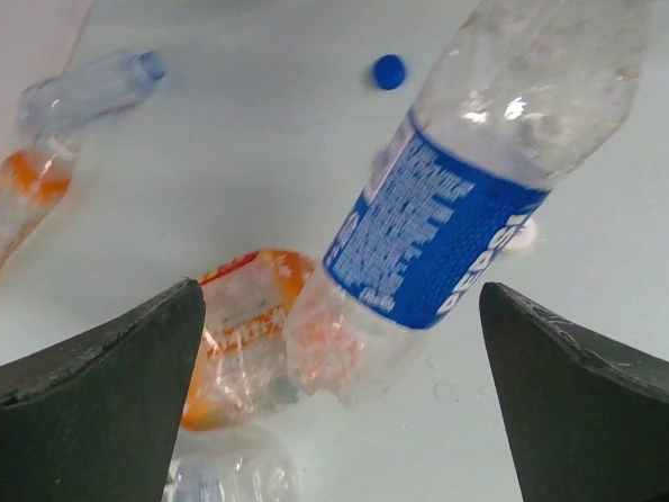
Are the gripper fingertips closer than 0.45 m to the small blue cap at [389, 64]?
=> yes
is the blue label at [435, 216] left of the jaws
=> no
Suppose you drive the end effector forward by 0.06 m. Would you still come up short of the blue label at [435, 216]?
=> no
